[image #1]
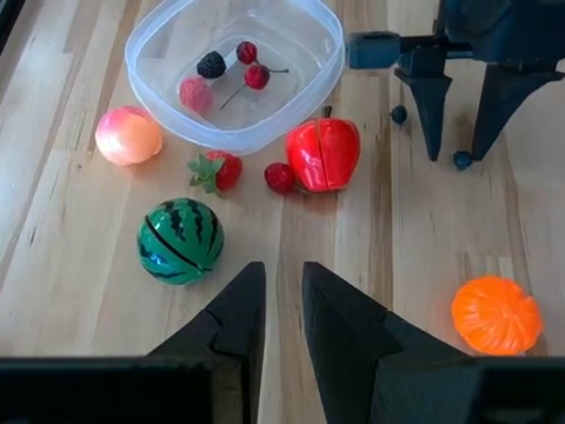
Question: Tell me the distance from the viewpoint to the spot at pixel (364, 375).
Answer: 6.4 centimeters

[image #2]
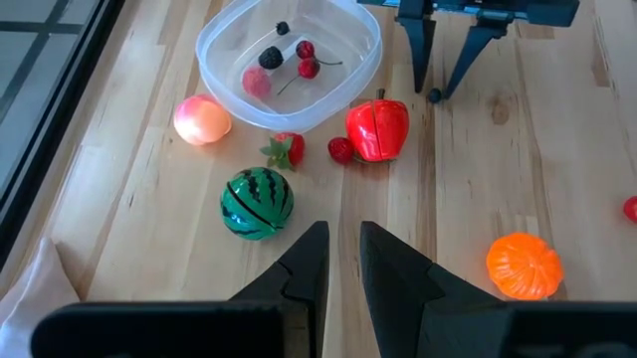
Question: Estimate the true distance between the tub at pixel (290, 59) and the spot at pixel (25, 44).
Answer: 210.0 centimeters

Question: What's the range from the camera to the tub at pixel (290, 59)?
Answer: 37.1 centimeters

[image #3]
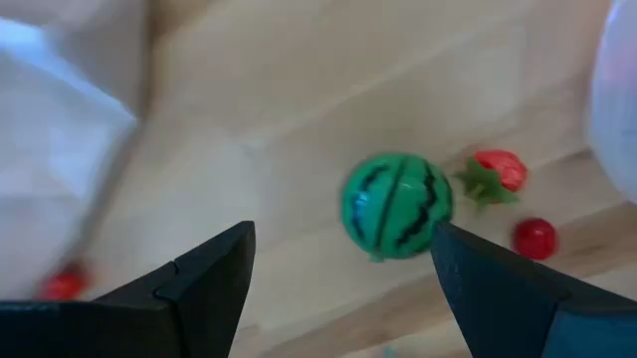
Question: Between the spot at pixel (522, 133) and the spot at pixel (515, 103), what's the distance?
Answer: 1.9 centimeters

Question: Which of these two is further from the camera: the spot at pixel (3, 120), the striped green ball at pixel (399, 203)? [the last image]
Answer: The spot at pixel (3, 120)

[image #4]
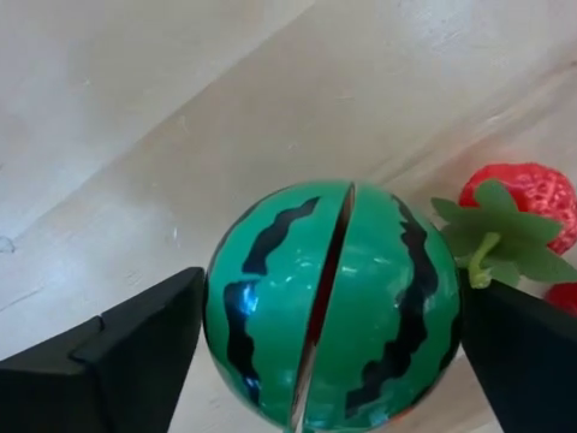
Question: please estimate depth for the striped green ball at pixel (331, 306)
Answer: 7.7 centimeters

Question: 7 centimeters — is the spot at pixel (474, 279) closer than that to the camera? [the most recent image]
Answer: No

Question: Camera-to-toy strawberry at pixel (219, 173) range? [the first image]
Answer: 30.3 centimeters

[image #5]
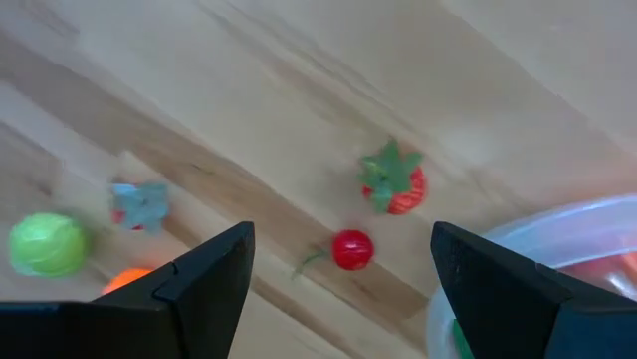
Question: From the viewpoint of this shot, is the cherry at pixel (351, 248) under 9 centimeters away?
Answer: No

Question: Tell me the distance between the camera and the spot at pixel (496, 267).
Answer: 7.5 centimeters

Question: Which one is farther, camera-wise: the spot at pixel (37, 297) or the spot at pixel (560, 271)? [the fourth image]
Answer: The spot at pixel (37, 297)

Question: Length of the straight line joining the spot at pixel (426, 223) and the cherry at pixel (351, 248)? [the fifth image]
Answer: 4.8 centimeters

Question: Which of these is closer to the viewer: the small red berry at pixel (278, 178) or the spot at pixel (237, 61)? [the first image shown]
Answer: The small red berry at pixel (278, 178)

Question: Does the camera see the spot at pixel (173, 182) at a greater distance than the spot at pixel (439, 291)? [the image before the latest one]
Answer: Yes

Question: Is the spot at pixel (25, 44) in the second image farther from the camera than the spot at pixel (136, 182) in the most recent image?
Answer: Yes

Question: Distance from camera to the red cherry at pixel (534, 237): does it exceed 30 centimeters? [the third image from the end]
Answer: No

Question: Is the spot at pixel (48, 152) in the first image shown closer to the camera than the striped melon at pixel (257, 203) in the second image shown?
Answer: No

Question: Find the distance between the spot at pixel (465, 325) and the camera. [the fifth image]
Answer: 8.8 centimeters

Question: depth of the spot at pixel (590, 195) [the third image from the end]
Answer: 20.1 centimeters

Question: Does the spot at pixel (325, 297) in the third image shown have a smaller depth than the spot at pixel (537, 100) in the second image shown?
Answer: Yes

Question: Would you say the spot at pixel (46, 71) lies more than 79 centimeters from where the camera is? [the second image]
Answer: Yes

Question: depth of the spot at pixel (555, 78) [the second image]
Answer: 33.6 centimeters

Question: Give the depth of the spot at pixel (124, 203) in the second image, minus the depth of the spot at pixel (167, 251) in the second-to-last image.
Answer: 19.5 centimeters

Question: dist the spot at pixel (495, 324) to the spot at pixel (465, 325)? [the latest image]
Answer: 1.4 centimeters

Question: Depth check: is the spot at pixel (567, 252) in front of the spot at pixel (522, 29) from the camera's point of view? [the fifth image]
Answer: No

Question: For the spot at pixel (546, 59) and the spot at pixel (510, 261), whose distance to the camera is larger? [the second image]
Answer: The spot at pixel (546, 59)

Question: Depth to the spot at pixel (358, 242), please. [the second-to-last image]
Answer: 7.9 centimeters

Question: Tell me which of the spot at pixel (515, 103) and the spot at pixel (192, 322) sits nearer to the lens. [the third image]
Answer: The spot at pixel (192, 322)

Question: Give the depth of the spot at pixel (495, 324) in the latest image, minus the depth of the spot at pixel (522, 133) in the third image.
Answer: -11.9 centimeters

